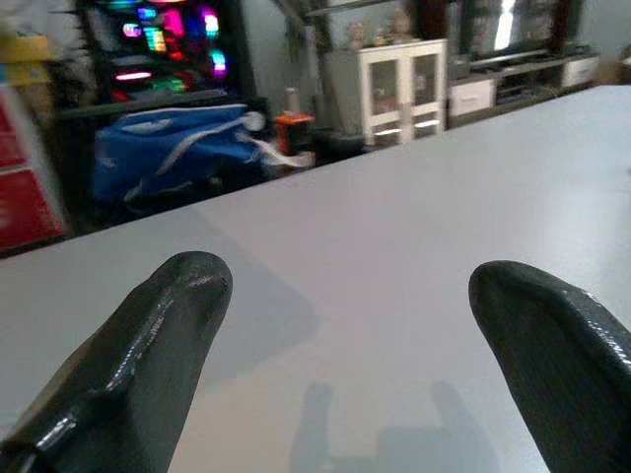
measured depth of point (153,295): 2.9 in
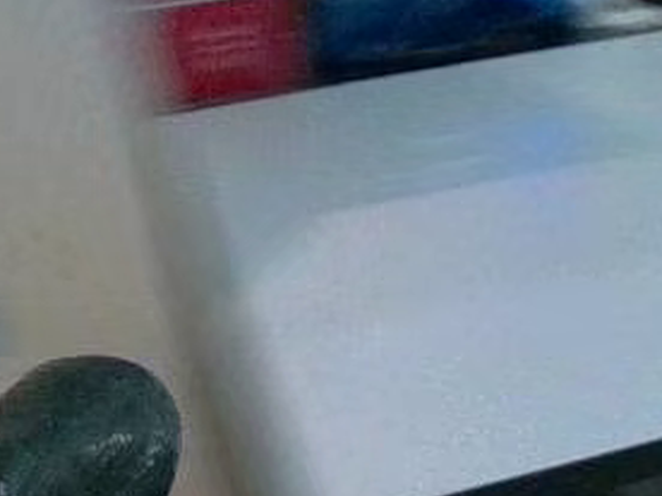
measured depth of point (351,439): 12.7 in
